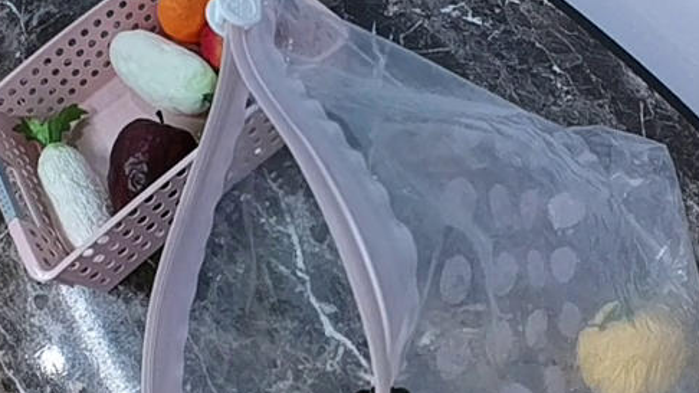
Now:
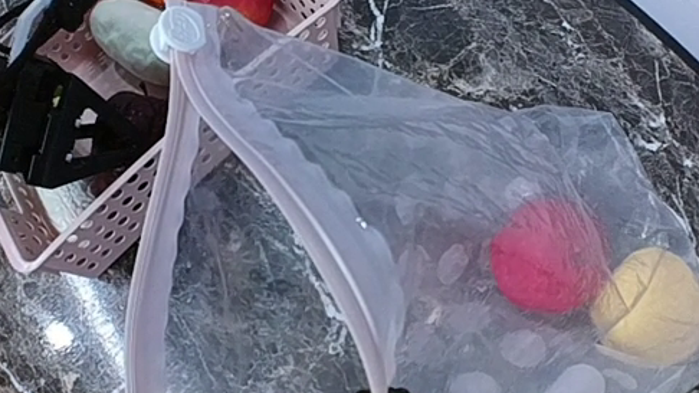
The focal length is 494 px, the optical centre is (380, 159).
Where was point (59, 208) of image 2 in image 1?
[75, 224]
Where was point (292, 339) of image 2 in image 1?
[292, 355]
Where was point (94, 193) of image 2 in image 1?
[110, 212]
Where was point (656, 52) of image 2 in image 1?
[641, 94]
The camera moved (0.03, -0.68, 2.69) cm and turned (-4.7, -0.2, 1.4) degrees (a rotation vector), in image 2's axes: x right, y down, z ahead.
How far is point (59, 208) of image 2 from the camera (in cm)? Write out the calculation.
Match in image 1: (75, 224)
Lens distortion: too large to triangulate
Estimated depth ≈ 30.2 cm
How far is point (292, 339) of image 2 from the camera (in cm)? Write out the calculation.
Match in image 1: (292, 355)
Lens distortion: too large to triangulate
Estimated depth ≈ 31.6 cm
